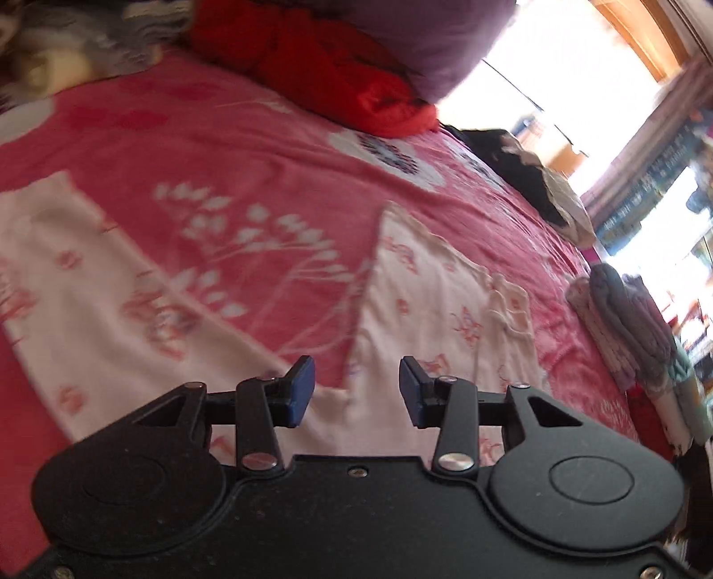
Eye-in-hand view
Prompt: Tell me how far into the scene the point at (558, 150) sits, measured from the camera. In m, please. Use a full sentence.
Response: In this image, the depth of the point at (558, 150) is roughly 2.846 meters.

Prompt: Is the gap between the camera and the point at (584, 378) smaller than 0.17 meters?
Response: No.

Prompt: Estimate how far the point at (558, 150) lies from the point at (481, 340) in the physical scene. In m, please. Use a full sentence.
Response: The estimated distance from the point at (558, 150) to the point at (481, 340) is 3.578 meters.

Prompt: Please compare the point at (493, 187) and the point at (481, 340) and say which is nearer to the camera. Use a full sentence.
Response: Checking the point at (493, 187) against the point at (481, 340), the one with less depth is the point at (481, 340).

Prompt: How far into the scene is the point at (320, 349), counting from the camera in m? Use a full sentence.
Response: Relative to the camera, the point at (320, 349) sits at a depth of 0.205 meters.

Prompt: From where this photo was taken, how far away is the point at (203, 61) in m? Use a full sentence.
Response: The scene depth at the point at (203, 61) is 0.368 meters.

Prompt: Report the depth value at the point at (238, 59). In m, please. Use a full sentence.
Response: The scene depth at the point at (238, 59) is 0.378 meters.

